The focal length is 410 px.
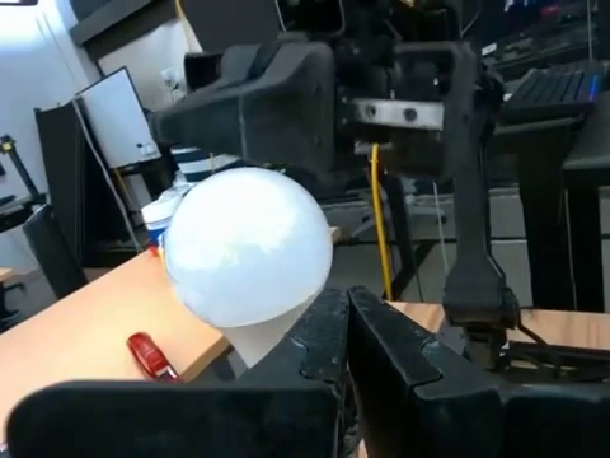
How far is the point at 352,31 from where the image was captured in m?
0.21

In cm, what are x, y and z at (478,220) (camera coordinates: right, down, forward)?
(19.4, -0.9, 46.0)

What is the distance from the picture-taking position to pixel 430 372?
6.1 cm

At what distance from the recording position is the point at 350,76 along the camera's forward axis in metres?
0.20

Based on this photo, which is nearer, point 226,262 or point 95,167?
point 226,262

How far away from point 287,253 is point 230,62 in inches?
5.34

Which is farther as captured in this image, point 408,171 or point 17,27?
point 17,27

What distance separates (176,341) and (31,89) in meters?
2.92

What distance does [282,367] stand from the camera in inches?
2.48

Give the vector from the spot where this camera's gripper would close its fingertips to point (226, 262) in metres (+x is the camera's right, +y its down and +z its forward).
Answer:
(-0.032, -0.010, 0.012)

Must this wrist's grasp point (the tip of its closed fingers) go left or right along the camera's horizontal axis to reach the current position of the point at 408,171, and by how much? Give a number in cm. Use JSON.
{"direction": "right", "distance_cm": 4.2}

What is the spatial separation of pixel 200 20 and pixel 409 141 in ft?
8.94

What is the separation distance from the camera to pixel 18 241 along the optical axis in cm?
273.9

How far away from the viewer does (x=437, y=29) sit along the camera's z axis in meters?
0.24

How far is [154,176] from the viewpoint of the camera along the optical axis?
2942 millimetres

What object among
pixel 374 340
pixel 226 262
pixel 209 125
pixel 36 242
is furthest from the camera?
pixel 36 242

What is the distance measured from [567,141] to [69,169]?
10.432 feet

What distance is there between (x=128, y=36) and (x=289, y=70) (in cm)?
299.0

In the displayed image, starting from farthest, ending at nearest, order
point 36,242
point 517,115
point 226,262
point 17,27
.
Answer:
point 17,27
point 36,242
point 517,115
point 226,262

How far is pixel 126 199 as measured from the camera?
3236mm

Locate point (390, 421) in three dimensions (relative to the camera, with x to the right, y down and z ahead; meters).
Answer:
(0.014, 0.032, 0.067)

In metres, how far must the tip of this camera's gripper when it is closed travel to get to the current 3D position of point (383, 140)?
0.12

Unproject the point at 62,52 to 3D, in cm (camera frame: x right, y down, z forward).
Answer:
(-170.1, -123.6, 285.6)

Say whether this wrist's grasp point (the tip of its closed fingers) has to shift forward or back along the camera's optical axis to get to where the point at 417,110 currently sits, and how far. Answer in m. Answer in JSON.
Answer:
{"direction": "forward", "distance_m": 0.077}

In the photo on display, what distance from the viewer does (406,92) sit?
0.19 m

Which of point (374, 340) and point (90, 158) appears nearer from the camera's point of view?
point (374, 340)

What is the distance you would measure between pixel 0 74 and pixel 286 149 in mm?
3415
